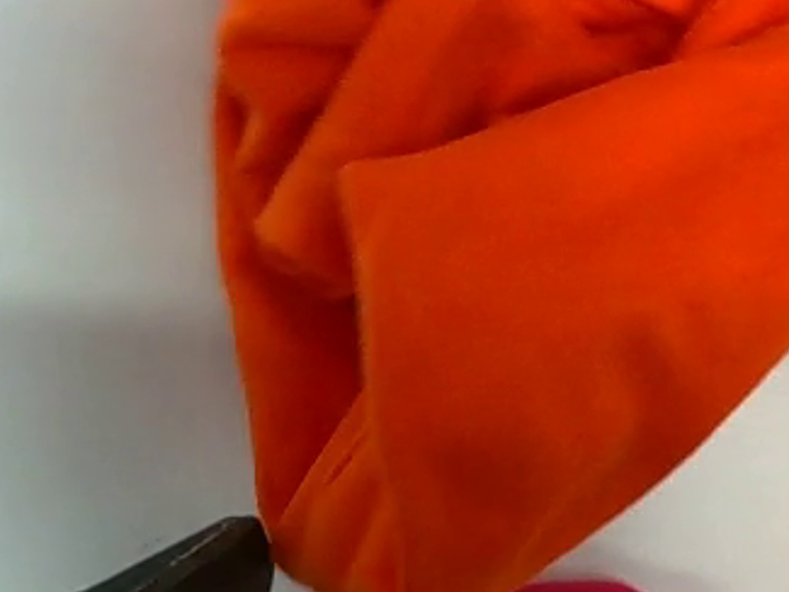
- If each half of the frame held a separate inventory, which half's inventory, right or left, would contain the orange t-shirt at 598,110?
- Right.
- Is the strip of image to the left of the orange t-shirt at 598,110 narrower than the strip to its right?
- No.
